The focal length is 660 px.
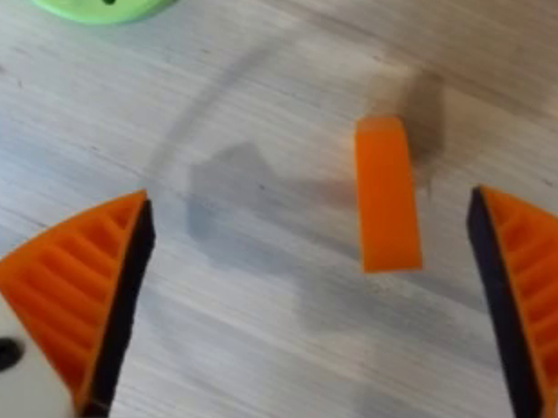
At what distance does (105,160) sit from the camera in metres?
0.304

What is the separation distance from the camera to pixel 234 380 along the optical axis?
32.9 centimetres

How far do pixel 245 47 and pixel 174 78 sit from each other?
0.113ft

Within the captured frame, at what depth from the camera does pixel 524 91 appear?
0.909 ft

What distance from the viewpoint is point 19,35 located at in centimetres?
29.3

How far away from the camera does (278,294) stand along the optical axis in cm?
31.4

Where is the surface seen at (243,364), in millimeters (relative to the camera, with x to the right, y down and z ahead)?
(-17, 75, 326)

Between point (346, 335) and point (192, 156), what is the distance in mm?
111

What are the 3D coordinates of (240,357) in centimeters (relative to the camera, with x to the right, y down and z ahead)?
(-1.9, 7.2, 32.5)

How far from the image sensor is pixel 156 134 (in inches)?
11.76

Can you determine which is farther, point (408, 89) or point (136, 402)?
point (136, 402)

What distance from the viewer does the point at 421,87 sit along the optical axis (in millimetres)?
281

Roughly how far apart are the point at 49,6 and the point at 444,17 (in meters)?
0.162

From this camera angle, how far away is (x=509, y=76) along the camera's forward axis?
276 millimetres

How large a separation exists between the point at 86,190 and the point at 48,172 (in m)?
0.019

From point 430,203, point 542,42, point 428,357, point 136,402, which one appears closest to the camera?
point 542,42

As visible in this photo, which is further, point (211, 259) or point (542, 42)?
point (211, 259)

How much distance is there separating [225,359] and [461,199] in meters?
0.136

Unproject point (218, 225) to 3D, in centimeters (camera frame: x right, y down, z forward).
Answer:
(-2.8, 0.7, 30.8)

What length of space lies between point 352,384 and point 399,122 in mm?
133

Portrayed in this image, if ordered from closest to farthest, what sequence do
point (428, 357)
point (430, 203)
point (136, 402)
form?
point (430, 203) < point (428, 357) < point (136, 402)

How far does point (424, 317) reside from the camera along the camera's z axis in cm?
31.0

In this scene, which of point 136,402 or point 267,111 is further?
point 136,402
